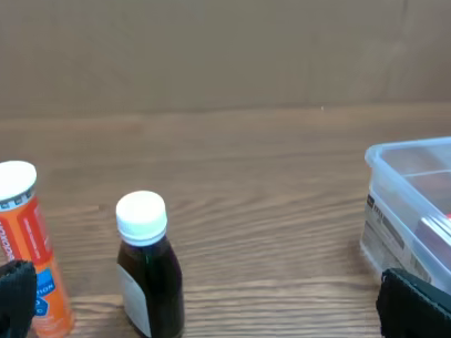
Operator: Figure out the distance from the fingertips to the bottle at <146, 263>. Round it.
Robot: My estimate: 5 inches.
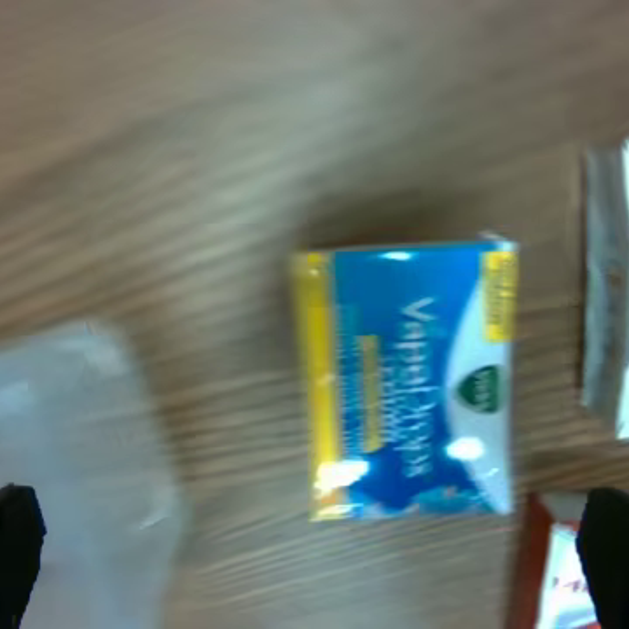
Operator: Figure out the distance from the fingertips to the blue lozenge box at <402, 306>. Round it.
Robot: My estimate: 4 inches.
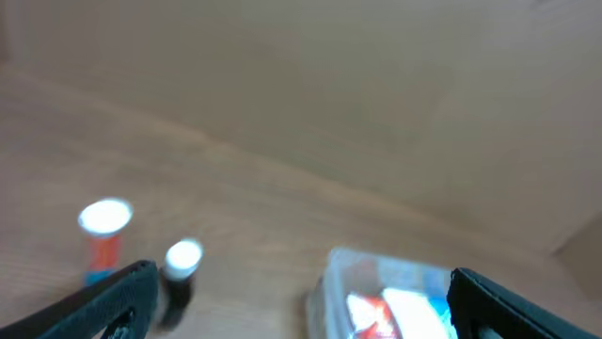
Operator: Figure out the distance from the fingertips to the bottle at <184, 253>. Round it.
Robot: My estimate: 9 inches.
